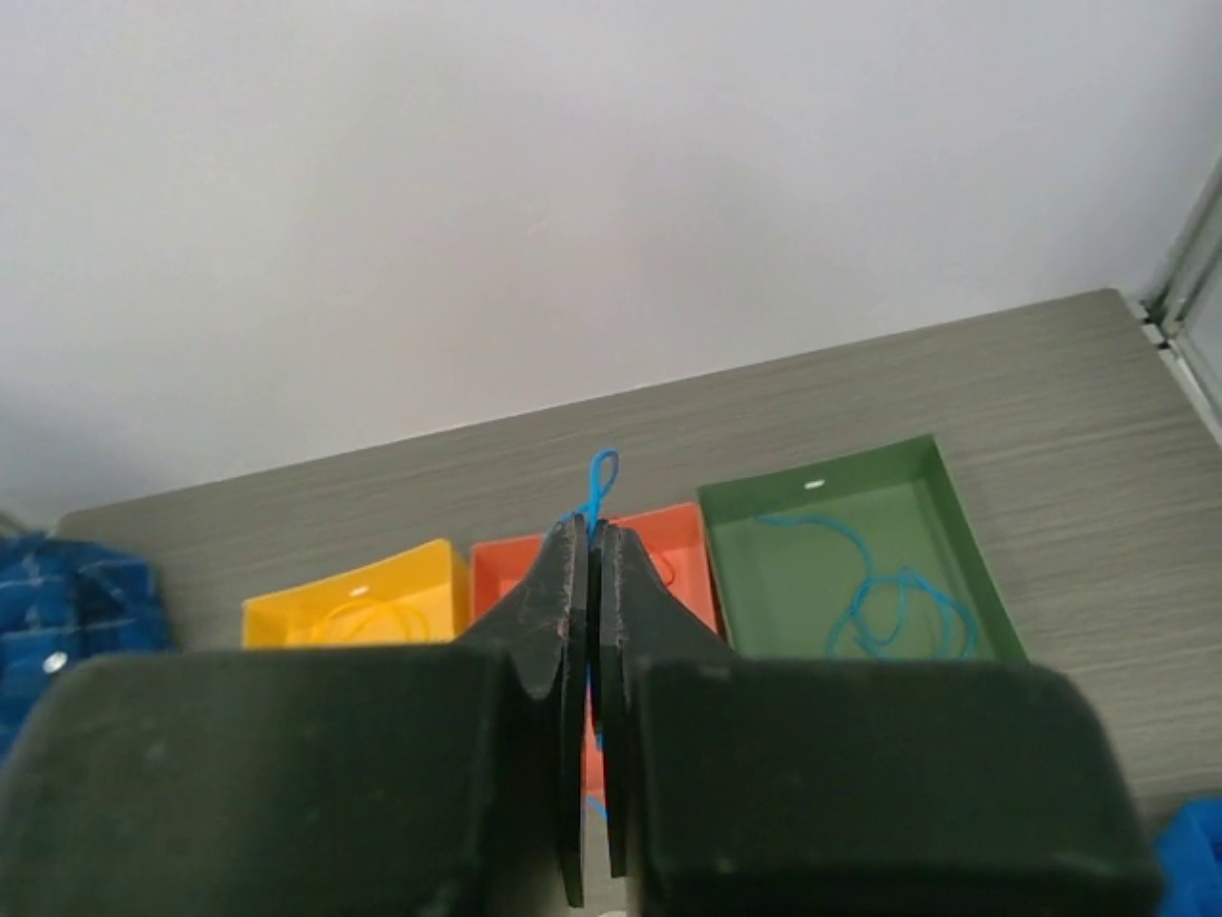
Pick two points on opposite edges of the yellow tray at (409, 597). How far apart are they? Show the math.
Real size ≈ 18.5 cm
Edges: (250, 598), (466, 589)
Size in the image = sqrt((466 - 250)^2 + (598 - 589)^2) = 216 px
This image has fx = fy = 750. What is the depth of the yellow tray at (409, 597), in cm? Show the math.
Depth = focal length * real size / size in the image = 750 * 18.5 / 216 = 64.2 cm
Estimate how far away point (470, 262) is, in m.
0.58
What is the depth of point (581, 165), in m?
0.52
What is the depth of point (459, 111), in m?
0.48
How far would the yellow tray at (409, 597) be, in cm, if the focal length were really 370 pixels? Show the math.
Depth = focal length * real size / size in the image = 370 * 18.5 / 216 = 31.7 cm
